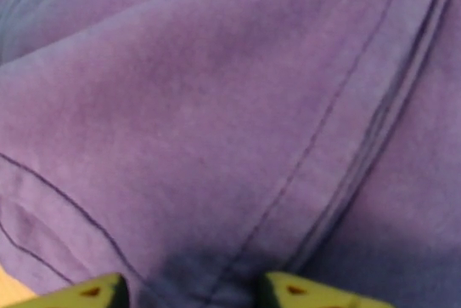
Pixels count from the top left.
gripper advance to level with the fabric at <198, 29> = 2.0 inches.
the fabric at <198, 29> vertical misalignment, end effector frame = Up by 2.3 inches.
